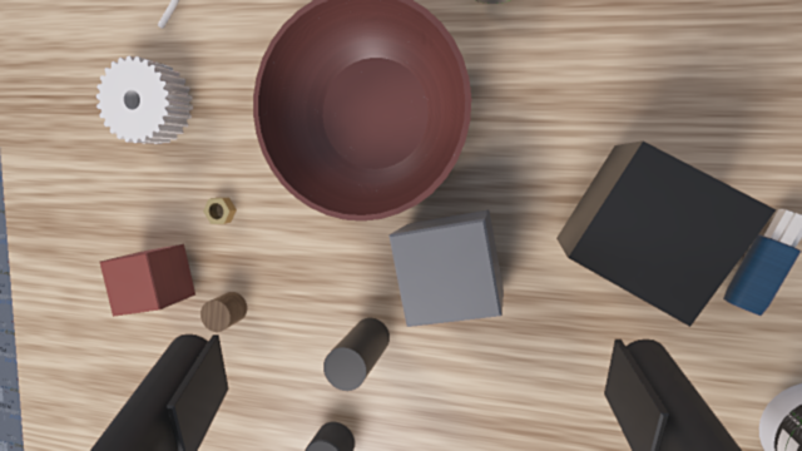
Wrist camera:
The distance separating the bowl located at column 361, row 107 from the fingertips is 180 millimetres.
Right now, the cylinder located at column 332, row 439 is 187 millimetres from the gripper tips.
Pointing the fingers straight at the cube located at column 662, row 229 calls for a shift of 102 millimetres right and 7 millimetres up.
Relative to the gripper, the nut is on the left.
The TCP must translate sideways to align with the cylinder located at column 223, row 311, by 115 millimetres left.
